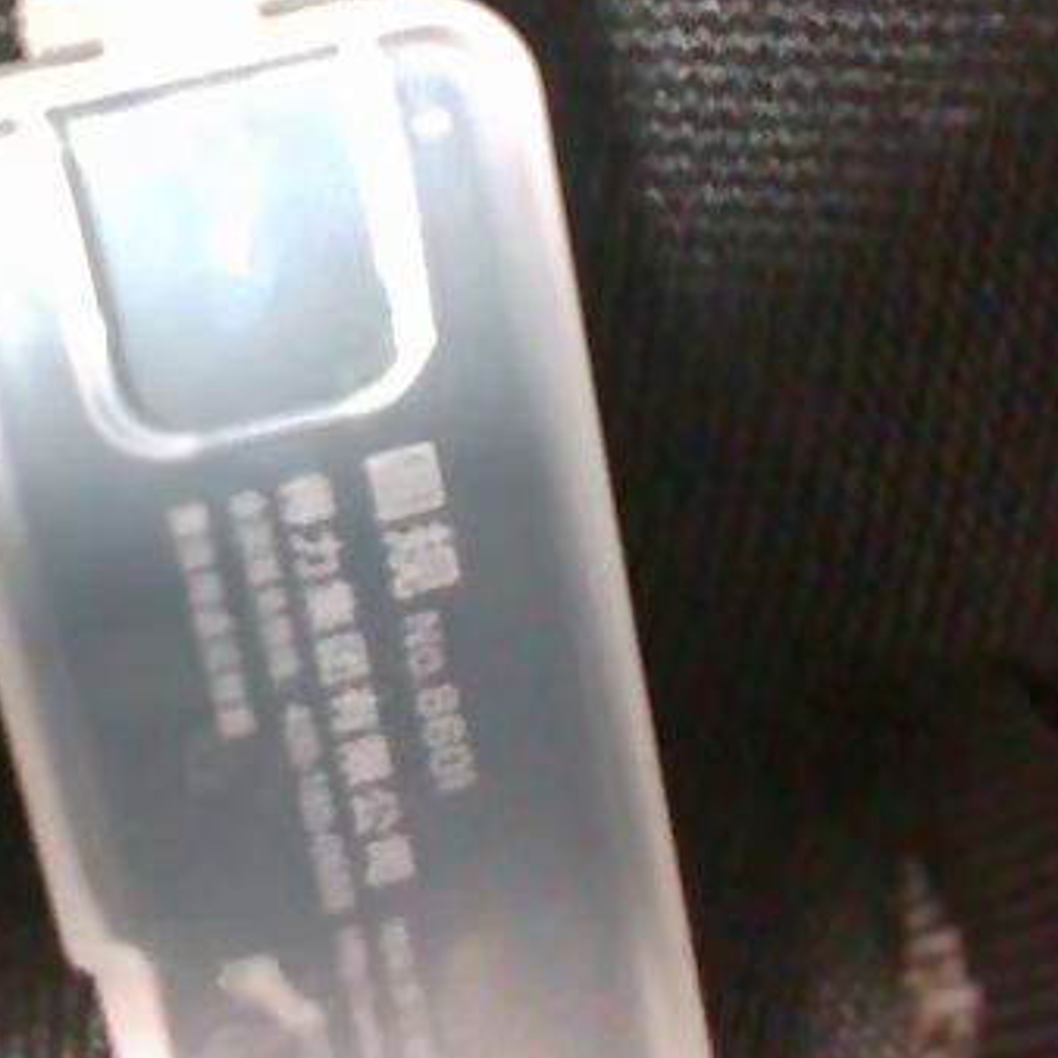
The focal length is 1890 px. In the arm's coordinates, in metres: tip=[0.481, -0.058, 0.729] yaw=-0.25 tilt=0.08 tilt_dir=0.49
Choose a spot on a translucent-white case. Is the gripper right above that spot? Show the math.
Translucent-white case: pixel (292, 599)
Going straight down, the gripper lands at: (300, 786)
Gap right in the picture: about -0.002 m
Gap up in the picture: about 0.025 m
Picture right, in the arm's axes = (cos(yaw), sin(yaw)) = (cos(-0.25), sin(-0.25)) = (0.969, -0.247)
Picture up, in the arm's axes = (-sin(yaw), cos(yaw)) = (0.247, 0.969)
Move = gap right * picture right + gap up * picture up = -0.002 * (0.969, -0.247) + 0.025 * (0.247, 0.969) = (0.004, 0.025) m
Target = tip + move = (0.481, -0.058) + (0.004, 0.025) = (0.485, -0.033) m
Length of the move = sqrt(0.004^2 + 0.025^2) = 0.025 m
Lined up (within 0.02 m)? 0.025 >= 0.02, so no
